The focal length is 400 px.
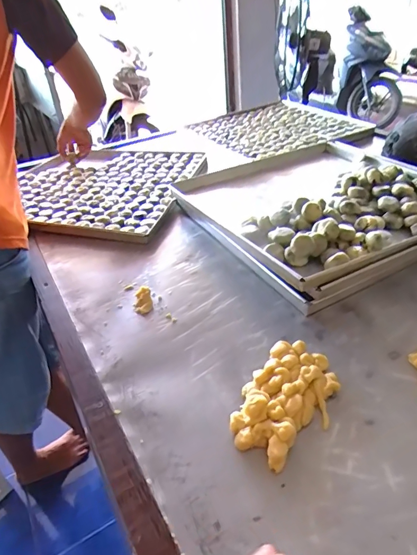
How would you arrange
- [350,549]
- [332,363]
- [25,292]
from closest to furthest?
[350,549] < [332,363] < [25,292]

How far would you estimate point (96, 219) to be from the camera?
96.3cm

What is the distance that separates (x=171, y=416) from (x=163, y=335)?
153 mm

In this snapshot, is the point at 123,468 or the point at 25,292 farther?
the point at 25,292

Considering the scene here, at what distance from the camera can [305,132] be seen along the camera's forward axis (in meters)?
1.335

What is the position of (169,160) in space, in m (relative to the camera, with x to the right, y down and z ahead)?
(-0.122, -0.364, 1.234)

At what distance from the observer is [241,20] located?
189.4cm

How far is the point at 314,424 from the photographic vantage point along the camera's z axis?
0.494 metres

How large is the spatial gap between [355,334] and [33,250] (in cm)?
66.8

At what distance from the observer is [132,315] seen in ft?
2.247

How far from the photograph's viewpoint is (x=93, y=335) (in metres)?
0.661

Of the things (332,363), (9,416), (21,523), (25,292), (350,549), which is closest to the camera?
(350,549)

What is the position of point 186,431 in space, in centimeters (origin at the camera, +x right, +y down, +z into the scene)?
(-2.8, 19.4, 50.0)

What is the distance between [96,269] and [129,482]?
0.469m

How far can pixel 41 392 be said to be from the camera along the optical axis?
89.3cm

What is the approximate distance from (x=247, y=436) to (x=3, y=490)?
3.593 ft

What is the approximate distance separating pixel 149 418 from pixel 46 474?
0.928 m

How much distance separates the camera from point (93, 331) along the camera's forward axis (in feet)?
2.184

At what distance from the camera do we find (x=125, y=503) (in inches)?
16.80

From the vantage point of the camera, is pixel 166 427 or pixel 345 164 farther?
pixel 345 164

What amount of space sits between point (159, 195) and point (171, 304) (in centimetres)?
43.2

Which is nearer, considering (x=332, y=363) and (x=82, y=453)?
(x=332, y=363)

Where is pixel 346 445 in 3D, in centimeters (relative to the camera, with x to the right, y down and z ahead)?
(16.4, 19.9, 47.1)
